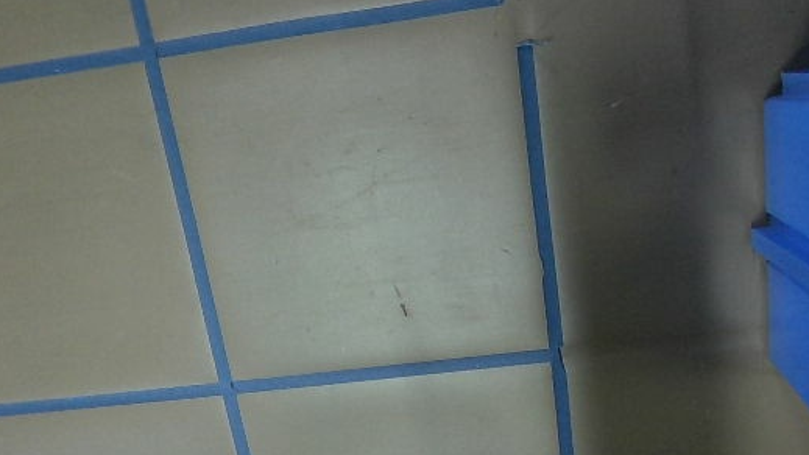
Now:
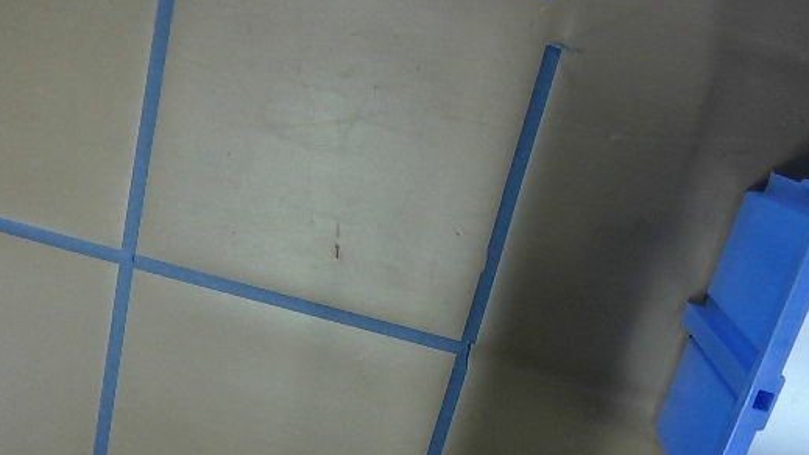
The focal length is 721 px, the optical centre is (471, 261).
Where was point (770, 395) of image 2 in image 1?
out of view
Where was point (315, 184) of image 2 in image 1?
[362, 258]
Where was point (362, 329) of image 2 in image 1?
[455, 372]
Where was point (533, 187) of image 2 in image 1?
[559, 180]
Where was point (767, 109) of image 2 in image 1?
[752, 16]
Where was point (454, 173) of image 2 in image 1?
[480, 198]
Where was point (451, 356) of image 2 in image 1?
[545, 365]
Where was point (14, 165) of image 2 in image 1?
[105, 344]
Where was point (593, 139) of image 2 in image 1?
[595, 113]
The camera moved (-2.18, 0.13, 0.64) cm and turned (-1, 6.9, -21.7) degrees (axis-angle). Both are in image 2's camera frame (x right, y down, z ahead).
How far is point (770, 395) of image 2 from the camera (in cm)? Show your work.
Same point in image 1: out of view, so can't triangulate
Estimated depth ≈ 35.4 cm
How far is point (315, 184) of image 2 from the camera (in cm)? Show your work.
Same point in image 1: (362, 258)
Lens distortion: small
Corrected for the turn = (362, 258) rotated by (1, -6.9, 21.7) degrees = (285, 188)
Parallax in x = 285 - 315 = -30 px
Pixels from centre = 285 - 471 = -186 px
Depth = (focal length · move right - pixels from centre · move ahead) / parallax = (721 · (-2.18) - (-186) · 0.64) / (-30) = (-1571.78 - (-119.04)) / (-30) = -1452.74 / (-30) = 48.4 cm
